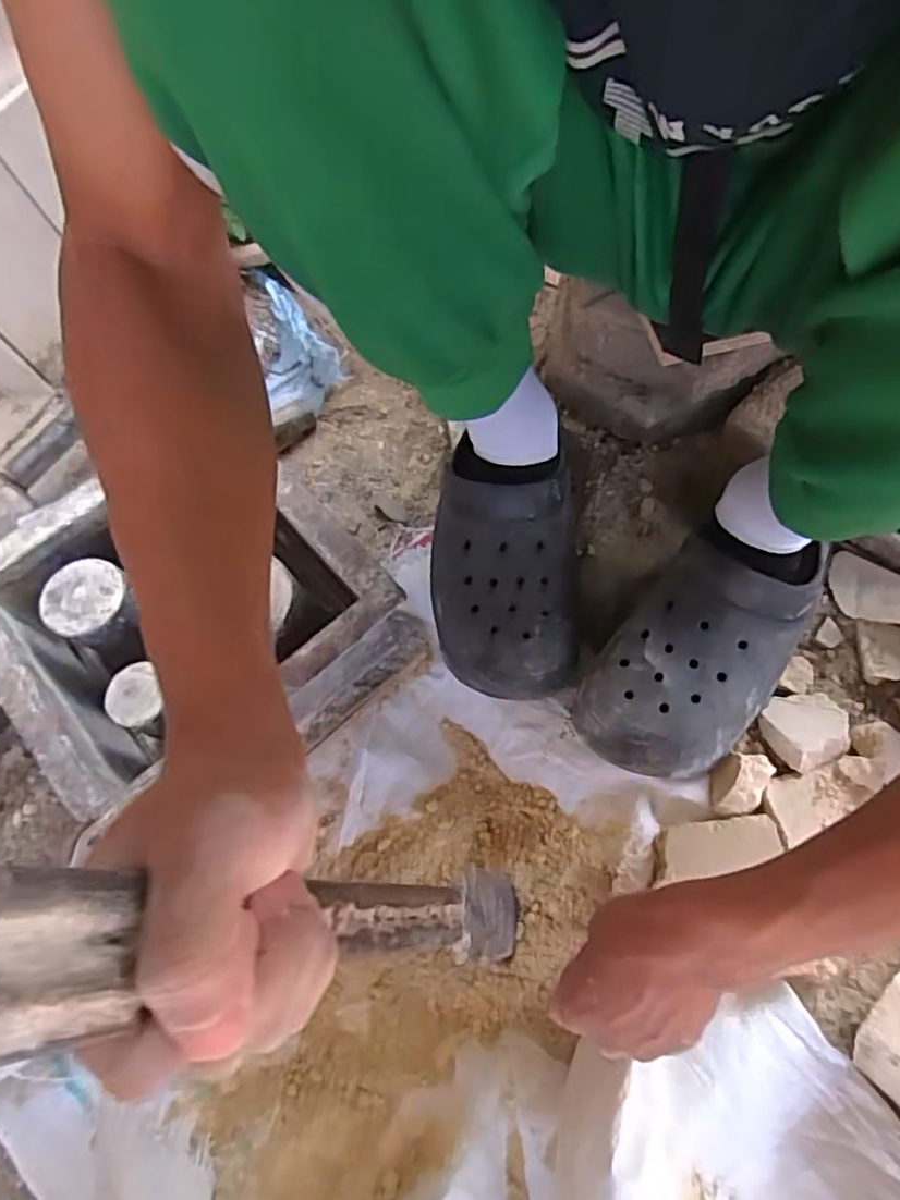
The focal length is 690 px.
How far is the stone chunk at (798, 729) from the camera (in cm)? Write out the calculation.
Endpoints: (758, 729), (850, 729)
Real size ~ 6.9 cm
Size in the image = 850 - 758 = 92 px
Distance from the camera = focal length * real size / size in the image = 690 * 6.9 / 92 = 51.8 cm
